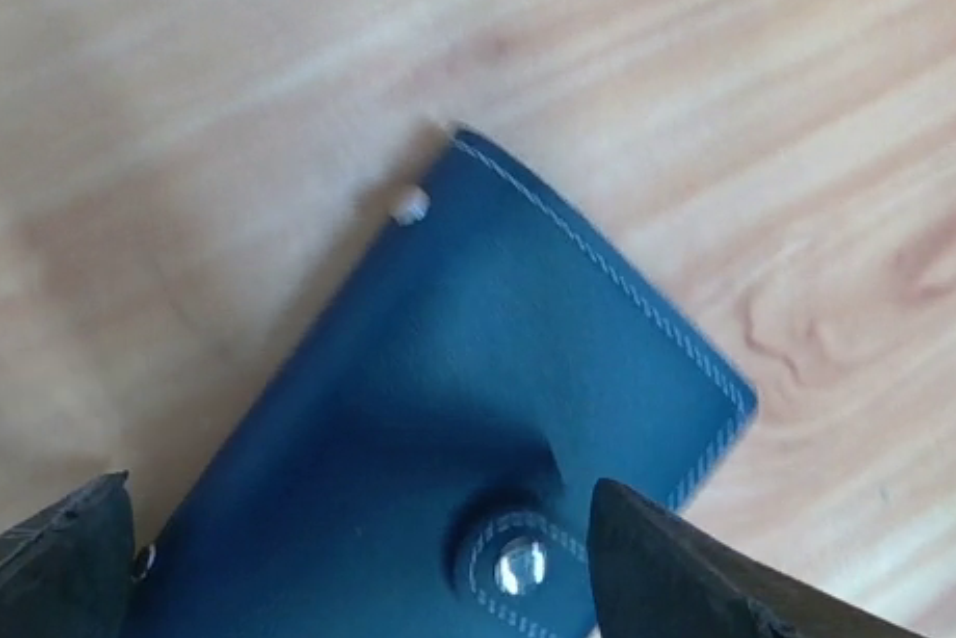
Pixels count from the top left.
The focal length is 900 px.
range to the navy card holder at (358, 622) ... 6.2in
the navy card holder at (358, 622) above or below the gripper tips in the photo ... below
